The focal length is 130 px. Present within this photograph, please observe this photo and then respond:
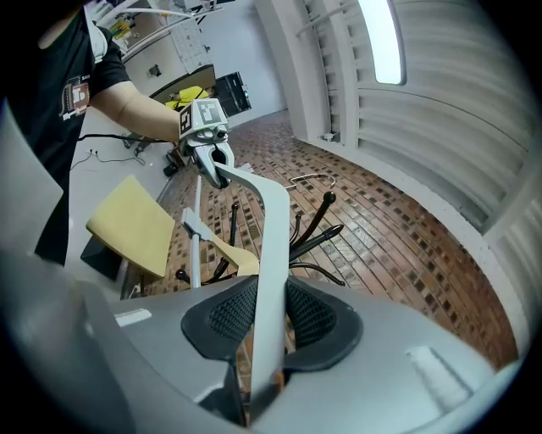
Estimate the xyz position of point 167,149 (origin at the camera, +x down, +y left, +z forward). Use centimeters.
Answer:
(-175.7, 281.1, 264.2)

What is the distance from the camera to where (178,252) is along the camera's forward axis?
842 millimetres

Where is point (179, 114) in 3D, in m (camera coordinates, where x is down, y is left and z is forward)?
(-0.224, 0.204, 0.203)

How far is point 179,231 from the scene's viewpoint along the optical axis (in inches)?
39.84

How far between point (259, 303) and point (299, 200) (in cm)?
80.2

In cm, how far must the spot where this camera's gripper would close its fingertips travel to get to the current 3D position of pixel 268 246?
2.7

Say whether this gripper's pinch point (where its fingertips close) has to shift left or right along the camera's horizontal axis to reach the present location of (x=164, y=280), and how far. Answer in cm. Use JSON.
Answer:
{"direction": "left", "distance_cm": 75.6}

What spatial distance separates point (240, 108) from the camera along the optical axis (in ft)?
16.768

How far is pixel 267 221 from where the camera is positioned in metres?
0.130

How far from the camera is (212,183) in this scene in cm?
26.9

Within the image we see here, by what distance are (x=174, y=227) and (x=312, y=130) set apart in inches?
76.85

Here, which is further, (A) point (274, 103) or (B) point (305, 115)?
(A) point (274, 103)

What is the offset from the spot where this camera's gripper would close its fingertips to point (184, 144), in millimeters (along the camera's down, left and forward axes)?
(-208, 187, 122)

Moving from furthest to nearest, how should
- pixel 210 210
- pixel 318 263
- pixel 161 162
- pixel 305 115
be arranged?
pixel 161 162 → pixel 305 115 → pixel 210 210 → pixel 318 263

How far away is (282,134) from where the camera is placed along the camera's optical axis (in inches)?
82.61

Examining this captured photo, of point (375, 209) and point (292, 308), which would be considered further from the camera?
point (375, 209)

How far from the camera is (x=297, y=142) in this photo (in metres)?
1.615

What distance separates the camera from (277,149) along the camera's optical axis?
161.2 centimetres

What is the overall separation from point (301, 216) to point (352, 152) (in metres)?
0.996

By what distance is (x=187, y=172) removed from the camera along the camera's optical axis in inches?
89.33

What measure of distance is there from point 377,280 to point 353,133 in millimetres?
1501

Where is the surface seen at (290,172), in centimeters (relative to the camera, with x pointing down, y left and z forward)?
(-39.0, -16.1, 113.0)

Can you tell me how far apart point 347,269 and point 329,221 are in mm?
274

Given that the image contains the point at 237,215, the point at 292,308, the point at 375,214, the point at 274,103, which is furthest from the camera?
the point at 274,103

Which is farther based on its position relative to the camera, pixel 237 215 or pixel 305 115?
pixel 305 115

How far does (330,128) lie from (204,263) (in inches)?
82.55

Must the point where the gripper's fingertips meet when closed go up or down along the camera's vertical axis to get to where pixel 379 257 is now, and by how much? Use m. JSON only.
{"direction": "down", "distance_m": 0.139}
